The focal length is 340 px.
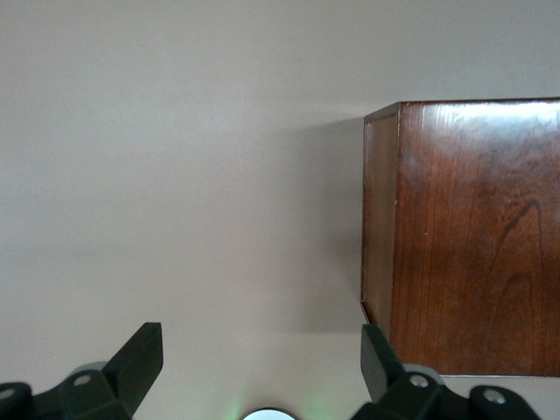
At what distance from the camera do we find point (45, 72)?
1.934 ft

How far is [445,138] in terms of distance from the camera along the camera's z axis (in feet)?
1.24

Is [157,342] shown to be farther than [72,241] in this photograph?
No

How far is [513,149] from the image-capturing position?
0.38 meters

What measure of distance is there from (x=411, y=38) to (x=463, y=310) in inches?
16.79

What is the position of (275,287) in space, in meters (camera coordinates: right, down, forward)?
(-0.015, 0.140, 0.648)

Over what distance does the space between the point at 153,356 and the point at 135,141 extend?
0.54 m

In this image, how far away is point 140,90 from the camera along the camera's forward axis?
1.931ft

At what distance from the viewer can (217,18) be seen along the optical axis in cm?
55.8

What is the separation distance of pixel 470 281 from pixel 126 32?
648 mm

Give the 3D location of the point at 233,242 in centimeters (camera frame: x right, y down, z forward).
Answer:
(-9.3, 5.4, 63.4)

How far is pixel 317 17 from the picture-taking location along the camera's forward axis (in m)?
0.55

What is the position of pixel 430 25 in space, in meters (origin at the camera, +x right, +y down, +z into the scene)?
(0.240, -0.305, 0.544)

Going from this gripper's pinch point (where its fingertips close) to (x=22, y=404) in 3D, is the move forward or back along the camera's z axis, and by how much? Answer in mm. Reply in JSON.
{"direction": "back", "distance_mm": 69}

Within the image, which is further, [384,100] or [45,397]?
[384,100]

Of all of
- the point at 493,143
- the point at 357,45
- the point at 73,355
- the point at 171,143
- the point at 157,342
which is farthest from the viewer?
the point at 73,355

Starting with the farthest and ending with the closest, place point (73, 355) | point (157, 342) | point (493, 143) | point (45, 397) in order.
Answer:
point (73, 355), point (493, 143), point (157, 342), point (45, 397)

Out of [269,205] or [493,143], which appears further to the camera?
[269,205]

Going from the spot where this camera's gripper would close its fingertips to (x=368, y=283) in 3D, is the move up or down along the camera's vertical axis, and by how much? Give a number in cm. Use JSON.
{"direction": "down", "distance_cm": 5.5}

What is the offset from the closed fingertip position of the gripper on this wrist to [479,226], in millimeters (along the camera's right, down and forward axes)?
(241, -48, 230)

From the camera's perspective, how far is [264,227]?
625 millimetres

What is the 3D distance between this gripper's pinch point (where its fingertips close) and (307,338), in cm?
53.6

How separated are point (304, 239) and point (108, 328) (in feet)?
1.45

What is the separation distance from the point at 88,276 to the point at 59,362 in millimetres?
213

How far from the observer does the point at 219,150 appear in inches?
23.73

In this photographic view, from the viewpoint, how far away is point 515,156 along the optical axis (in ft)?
1.24

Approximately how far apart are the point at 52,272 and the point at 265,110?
0.52m
